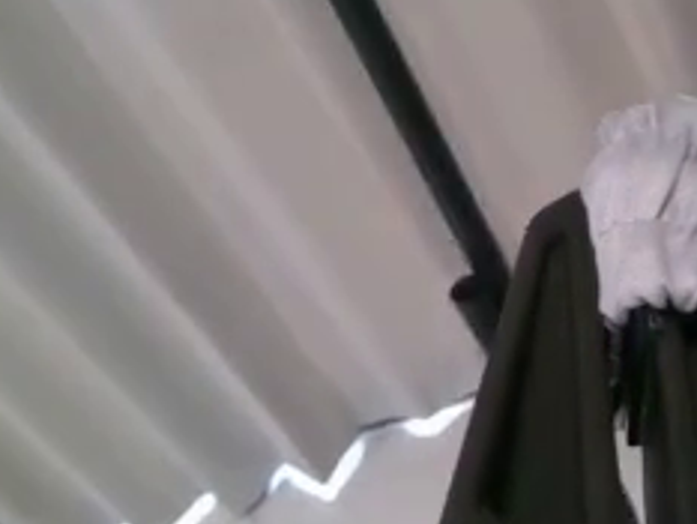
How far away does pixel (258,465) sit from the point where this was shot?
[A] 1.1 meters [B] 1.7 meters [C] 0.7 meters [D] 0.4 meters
B
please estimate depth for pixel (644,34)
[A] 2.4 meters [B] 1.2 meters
B
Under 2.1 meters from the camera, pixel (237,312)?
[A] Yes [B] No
A
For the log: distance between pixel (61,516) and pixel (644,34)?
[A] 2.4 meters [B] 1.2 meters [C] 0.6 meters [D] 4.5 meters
B
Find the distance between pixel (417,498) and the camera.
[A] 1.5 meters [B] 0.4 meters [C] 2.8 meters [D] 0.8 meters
A
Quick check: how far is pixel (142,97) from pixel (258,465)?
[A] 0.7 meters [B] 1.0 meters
A
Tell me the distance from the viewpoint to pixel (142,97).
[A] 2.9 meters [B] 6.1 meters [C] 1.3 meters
C
